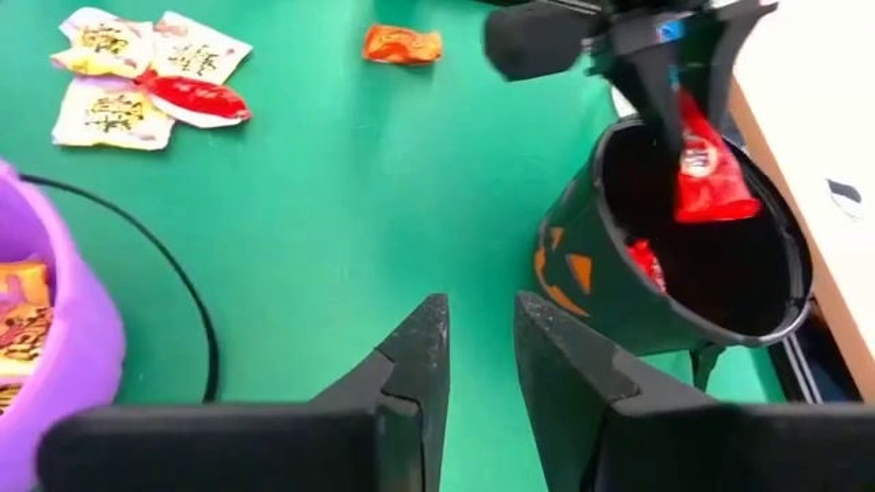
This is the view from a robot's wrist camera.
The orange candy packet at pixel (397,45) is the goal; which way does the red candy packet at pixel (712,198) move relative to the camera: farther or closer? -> farther
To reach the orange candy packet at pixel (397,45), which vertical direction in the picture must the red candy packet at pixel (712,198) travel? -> up
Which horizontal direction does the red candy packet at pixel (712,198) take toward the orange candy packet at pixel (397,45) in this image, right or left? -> left
